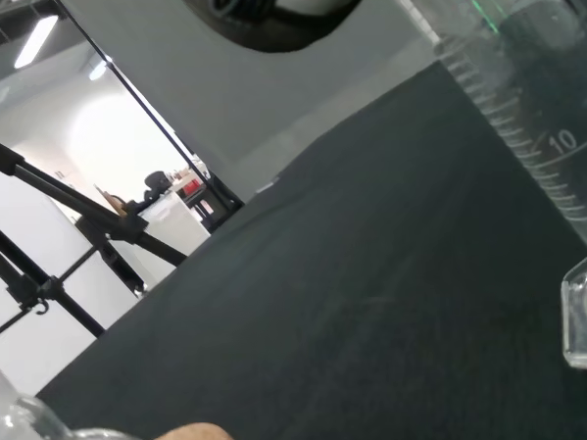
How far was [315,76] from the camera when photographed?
1.874m

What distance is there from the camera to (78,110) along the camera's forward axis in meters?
7.397

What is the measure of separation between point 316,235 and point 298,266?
0.140ft

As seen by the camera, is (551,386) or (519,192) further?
(519,192)

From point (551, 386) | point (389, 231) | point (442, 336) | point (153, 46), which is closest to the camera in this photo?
point (551, 386)

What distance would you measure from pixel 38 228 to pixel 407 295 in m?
2.488

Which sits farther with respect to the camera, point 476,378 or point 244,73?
point 244,73

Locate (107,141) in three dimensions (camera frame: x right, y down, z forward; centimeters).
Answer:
(-231.0, -97.5, 746.5)

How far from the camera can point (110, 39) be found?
7.199ft

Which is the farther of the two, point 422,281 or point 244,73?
point 244,73

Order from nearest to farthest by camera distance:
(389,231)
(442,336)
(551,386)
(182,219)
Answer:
(551,386)
(442,336)
(389,231)
(182,219)

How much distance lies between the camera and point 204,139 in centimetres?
225.1

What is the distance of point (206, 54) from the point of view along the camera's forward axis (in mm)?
2022

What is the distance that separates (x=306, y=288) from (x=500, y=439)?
191mm

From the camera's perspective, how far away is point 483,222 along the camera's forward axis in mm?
242

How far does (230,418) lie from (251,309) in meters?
0.120

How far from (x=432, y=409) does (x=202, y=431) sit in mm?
61

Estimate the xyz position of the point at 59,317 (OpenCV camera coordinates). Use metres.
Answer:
(-0.842, 0.353, 2.170)

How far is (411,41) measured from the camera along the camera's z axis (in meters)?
1.667

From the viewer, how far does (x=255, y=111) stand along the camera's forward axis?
2.060 metres

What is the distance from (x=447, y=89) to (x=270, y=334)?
35.7 centimetres

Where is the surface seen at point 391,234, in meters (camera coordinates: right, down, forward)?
(0.050, 0.008, 0.306)

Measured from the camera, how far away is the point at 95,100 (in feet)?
24.200
